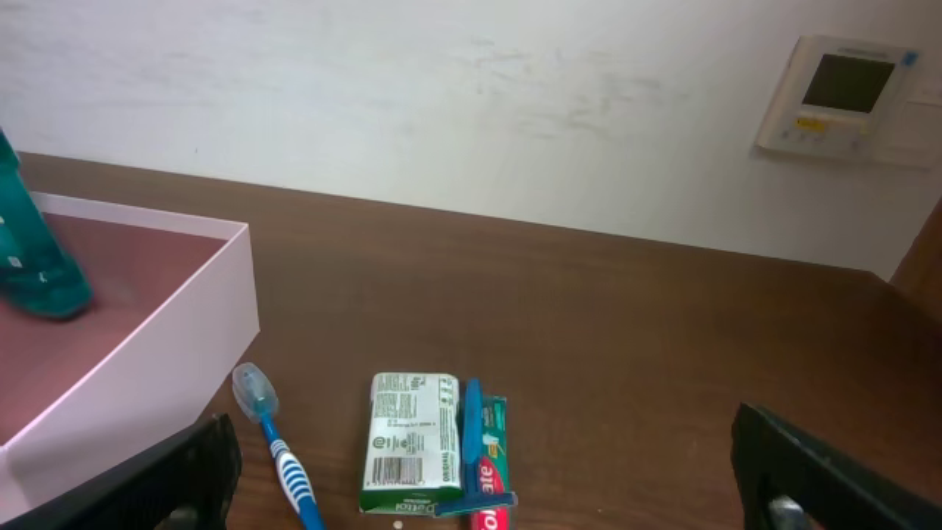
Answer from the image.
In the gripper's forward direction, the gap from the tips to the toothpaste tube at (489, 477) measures 11.2 cm.
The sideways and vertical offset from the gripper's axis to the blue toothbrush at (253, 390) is 13.1 cm to the left and 12.0 cm down.
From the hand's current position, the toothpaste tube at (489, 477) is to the right.
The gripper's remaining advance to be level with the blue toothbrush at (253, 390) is 15.9 cm.
